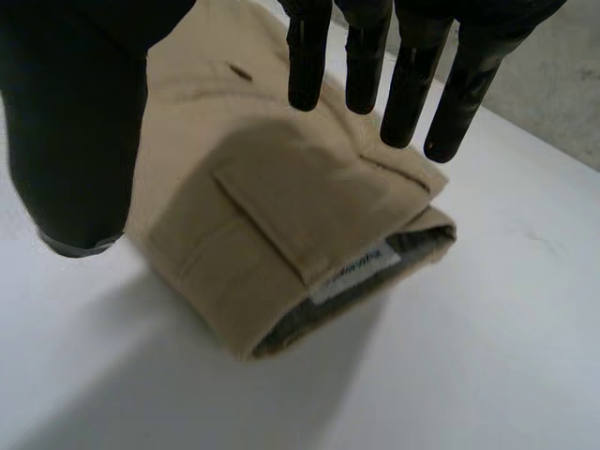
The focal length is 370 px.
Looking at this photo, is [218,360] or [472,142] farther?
[472,142]

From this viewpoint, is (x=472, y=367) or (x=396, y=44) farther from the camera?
(x=396, y=44)

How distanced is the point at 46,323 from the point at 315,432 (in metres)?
0.101

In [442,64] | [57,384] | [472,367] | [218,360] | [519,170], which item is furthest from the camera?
[442,64]

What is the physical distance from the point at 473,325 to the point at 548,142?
21.66 inches

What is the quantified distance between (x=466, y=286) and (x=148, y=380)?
0.181 meters

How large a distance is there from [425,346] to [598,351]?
0.421ft

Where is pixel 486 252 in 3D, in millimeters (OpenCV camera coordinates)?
(133, 22, 258)

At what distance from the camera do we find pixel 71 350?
0.403 feet

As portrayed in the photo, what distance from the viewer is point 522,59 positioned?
57.7 cm

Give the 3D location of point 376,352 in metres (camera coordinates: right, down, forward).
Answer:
(0.035, 0.058, 0.164)

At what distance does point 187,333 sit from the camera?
0.141 meters

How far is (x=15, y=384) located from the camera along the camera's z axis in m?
0.112

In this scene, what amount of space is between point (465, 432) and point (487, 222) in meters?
0.187

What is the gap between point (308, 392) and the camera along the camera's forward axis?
14.0 cm

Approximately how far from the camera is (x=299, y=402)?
13.6 centimetres

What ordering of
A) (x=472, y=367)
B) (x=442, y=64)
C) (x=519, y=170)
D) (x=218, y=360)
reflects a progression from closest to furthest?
1. (x=218, y=360)
2. (x=472, y=367)
3. (x=519, y=170)
4. (x=442, y=64)

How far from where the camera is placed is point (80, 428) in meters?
0.110

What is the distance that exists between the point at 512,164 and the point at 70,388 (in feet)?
1.551

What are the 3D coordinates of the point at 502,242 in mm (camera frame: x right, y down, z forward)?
(157, 15, 279)

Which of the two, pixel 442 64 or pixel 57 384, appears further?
pixel 442 64

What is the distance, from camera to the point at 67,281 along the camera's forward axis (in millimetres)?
139

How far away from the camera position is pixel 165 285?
15.1 centimetres
